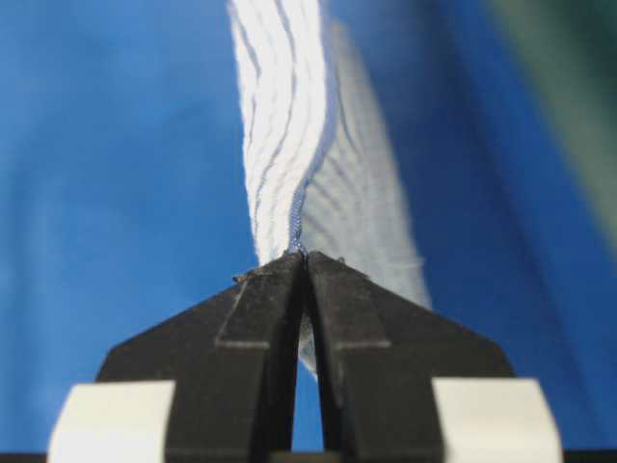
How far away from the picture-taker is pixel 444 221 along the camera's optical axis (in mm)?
470

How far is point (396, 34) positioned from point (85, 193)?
289mm

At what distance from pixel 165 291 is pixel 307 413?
12.6 cm

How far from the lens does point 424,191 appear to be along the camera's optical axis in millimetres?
475

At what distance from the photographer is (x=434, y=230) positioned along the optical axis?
1.523 feet

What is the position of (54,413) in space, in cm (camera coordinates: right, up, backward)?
(-15.4, -10.6, -38.6)

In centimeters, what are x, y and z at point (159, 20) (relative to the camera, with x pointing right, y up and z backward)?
(-12.6, 19.2, -54.6)

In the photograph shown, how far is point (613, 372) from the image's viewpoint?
0.42m

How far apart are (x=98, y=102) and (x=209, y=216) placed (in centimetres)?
14.0

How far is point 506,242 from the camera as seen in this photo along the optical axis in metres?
0.47

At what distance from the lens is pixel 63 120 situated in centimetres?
49.1

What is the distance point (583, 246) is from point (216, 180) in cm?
27.9

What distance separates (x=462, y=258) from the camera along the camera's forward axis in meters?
0.46

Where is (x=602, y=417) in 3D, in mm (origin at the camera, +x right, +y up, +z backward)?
(194, -115, -407)

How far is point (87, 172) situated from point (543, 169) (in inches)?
13.82

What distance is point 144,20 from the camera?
1.788 feet

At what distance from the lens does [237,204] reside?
464 mm

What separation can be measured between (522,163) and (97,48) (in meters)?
0.36
